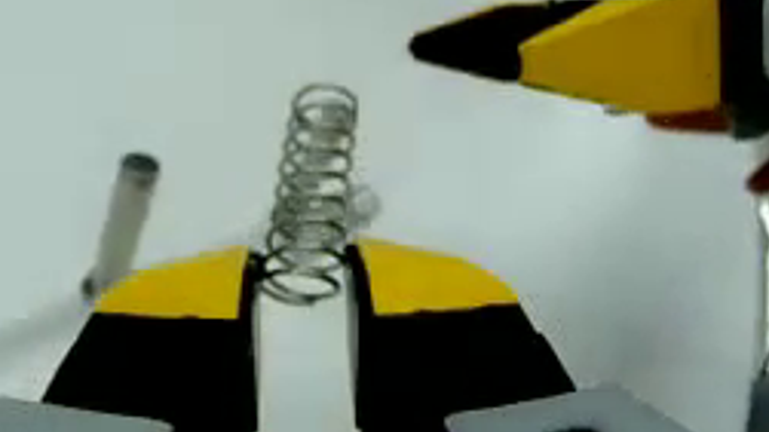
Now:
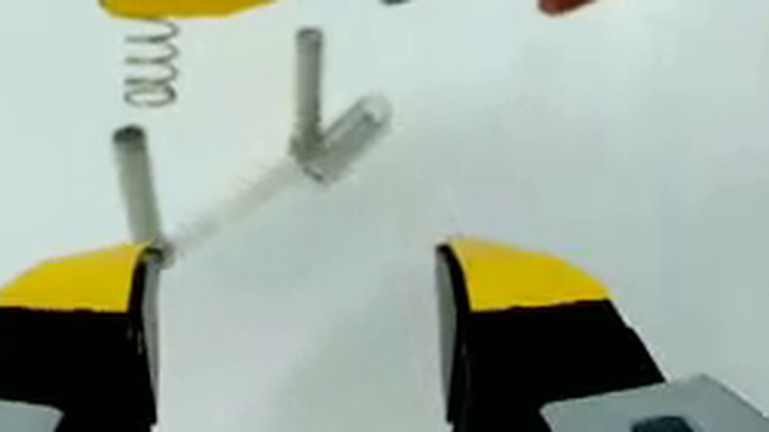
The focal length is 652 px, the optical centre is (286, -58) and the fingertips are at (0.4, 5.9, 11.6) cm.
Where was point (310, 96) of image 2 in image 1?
[300, 171]
